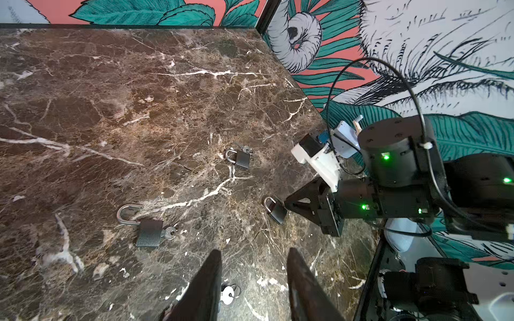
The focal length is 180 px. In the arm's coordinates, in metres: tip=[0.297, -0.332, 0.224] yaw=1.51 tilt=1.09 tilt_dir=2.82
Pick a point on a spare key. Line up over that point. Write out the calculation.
Spare key: pixel (227, 293)
Spot straight below the gripper: (183, 270)
Gap right in the picture ≈ 0.065 m
Gap up in the picture ≈ -0.027 m
Picture right, in the arm's axes = (cos(yaw), sin(yaw)) = (cos(1.51), sin(1.51)) = (0.061, 0.998)
Picture up, in the arm's axes = (-sin(yaw), cos(yaw)) = (-0.998, 0.061)
Move = gap right × picture right + gap up × picture up = 0.065 × (0.061, 0.998) + (-0.027) × (-0.998, 0.061) = (0.031, 0.063) m
Goal = tip + move = (0.297, -0.332) + (0.031, 0.063) = (0.328, -0.269) m
Distance to move = √(0.031² + 0.063²) = 0.070 m
Lined up already (within 0.02 m)? 0.070 ≥ 0.02, so no
